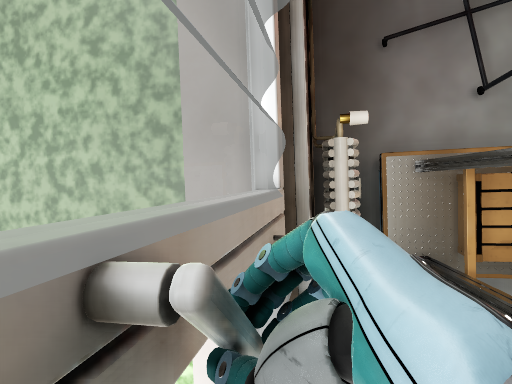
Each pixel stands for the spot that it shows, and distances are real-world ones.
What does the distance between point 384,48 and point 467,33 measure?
364 mm

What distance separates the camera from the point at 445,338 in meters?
0.07

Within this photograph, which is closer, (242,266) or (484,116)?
(242,266)

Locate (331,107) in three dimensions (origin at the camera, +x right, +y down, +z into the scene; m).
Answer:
(0.388, -0.435, 1.607)

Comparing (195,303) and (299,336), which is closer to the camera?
(299,336)

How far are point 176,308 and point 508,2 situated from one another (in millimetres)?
1970

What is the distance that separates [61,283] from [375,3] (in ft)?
6.04

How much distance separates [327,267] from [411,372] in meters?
0.05

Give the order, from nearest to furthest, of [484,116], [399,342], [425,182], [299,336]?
[399,342], [299,336], [425,182], [484,116]

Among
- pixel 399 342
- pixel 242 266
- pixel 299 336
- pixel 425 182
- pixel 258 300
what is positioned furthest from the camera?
pixel 425 182

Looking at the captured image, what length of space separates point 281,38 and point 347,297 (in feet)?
2.63

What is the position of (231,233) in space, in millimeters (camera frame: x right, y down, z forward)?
(-26, 44, 329)

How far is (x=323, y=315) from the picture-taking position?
9.4 centimetres

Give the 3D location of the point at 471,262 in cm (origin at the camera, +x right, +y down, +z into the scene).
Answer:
(76.3, 25.0, 110.5)

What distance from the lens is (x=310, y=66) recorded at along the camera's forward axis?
1.45 m

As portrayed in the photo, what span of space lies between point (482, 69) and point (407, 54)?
1.063 feet

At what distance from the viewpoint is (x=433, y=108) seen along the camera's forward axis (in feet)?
4.93

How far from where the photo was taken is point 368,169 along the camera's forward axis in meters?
1.58

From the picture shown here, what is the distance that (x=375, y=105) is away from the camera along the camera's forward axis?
155.9cm

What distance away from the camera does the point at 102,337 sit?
140 millimetres

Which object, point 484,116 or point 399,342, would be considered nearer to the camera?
point 399,342

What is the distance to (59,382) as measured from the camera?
0.13 meters

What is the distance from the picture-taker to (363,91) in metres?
1.57
